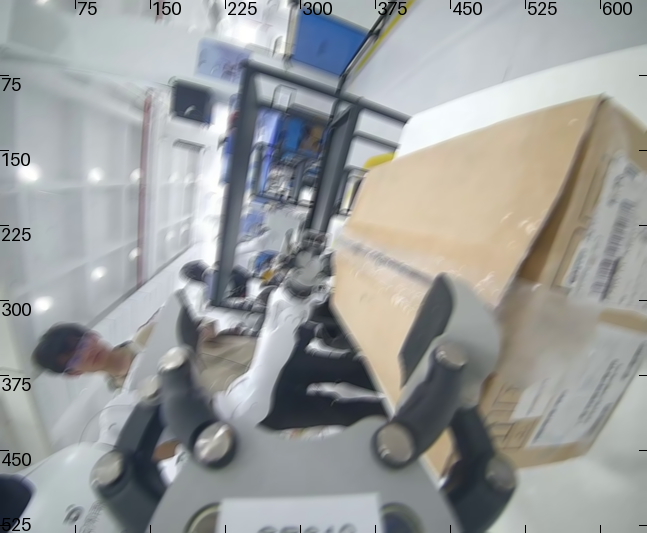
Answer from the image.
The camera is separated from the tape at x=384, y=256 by 27 centimetres.
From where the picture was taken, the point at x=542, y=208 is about 12 centimetres away.
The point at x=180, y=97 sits 330 centimetres from the camera.
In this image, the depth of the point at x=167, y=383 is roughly 7 centimetres.
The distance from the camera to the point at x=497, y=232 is 14 centimetres.
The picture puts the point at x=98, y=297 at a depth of 424 centimetres.
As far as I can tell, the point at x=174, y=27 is 283 centimetres from the camera.
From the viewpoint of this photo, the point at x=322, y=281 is 51 centimetres away.
